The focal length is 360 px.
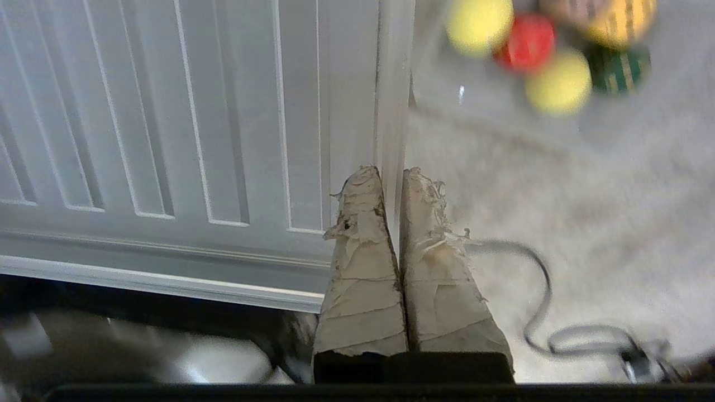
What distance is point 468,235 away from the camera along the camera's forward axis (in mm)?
577

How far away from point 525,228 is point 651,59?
0.274 meters

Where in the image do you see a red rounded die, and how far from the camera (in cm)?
(528, 42), 36.8 cm

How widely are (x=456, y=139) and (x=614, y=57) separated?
0.628 feet

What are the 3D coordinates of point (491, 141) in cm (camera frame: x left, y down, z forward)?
(-18.3, -8.5, 48.6)

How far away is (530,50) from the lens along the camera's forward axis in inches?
14.67

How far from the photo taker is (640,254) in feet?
2.071

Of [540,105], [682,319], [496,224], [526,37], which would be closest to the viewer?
[526,37]

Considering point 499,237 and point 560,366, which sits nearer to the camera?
point 499,237

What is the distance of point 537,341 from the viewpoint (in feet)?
2.514

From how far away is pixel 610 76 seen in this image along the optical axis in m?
0.393

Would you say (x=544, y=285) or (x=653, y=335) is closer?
(x=544, y=285)

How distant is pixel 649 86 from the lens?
1.477 ft

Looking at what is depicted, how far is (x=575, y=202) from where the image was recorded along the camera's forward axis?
0.552 meters

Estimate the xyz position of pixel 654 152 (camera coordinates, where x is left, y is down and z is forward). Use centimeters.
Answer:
(-43.1, -7.4, 51.1)

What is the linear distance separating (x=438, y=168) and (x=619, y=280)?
18.04 inches

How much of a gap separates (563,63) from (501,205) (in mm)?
224

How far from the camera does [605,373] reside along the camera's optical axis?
86.2 centimetres
